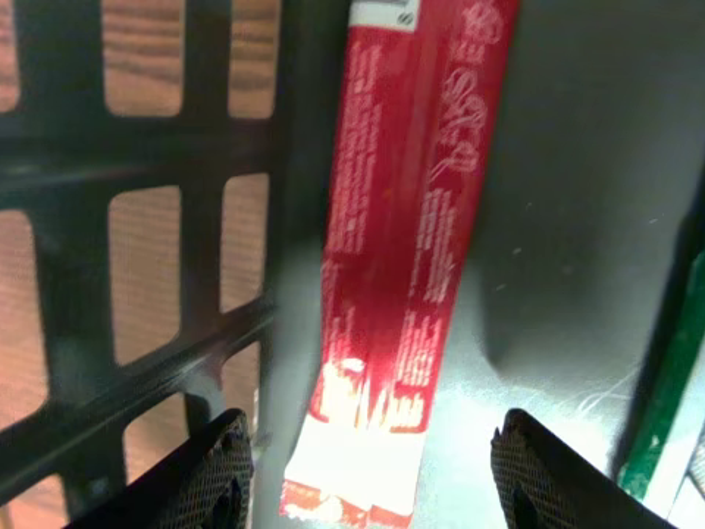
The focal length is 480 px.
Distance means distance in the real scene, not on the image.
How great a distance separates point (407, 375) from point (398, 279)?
0.074 ft

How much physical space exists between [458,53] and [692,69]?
42 millimetres

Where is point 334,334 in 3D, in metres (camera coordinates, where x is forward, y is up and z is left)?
(0.110, -0.016, 0.004)

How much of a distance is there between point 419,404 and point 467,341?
18 millimetres

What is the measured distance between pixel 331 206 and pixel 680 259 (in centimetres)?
7.2

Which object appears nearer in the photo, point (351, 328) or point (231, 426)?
point (231, 426)

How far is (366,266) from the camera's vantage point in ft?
0.343

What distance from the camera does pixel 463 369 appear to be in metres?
0.111

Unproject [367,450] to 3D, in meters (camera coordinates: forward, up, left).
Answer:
(0.115, -0.045, -0.004)

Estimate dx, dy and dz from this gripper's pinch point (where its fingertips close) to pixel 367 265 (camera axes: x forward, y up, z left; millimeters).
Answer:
(9, 34, -1)

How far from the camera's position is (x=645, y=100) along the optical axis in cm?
8.7

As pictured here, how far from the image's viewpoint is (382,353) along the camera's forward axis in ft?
0.355

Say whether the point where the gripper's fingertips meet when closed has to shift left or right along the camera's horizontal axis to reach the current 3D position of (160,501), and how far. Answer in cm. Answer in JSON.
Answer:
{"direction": "left", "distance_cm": 2.7}

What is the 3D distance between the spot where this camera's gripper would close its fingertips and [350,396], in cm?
1.8

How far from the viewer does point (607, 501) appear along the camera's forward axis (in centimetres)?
5.8

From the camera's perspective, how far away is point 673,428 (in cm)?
9.4

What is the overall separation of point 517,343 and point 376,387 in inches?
1.32

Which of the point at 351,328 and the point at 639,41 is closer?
the point at 639,41

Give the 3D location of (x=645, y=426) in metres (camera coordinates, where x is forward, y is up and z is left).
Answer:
(0.101, -0.036, -0.064)

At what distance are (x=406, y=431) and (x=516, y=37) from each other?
8.8 centimetres

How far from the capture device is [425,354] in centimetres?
10.7

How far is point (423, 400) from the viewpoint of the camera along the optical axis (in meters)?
0.110

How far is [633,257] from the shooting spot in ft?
0.309
